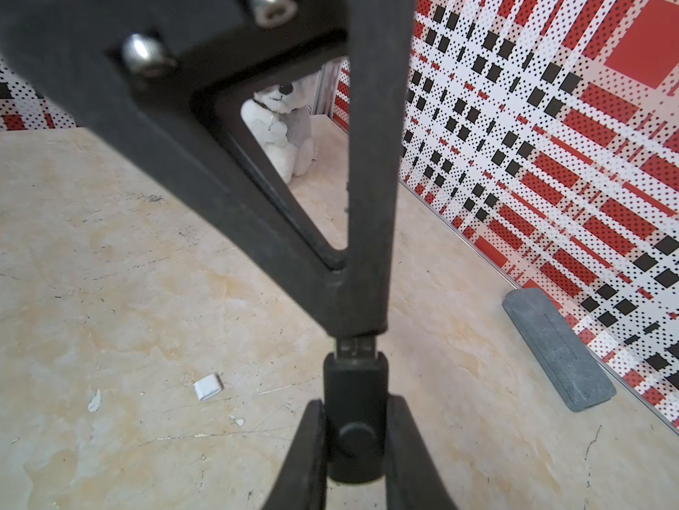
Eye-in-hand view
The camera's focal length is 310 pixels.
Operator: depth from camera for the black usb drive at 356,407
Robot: Close to 9.0 cm.
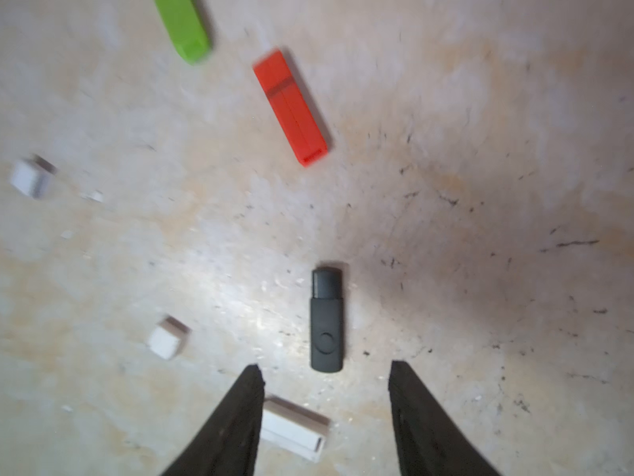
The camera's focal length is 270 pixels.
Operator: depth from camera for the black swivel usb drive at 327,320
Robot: Close to 14.7 cm.
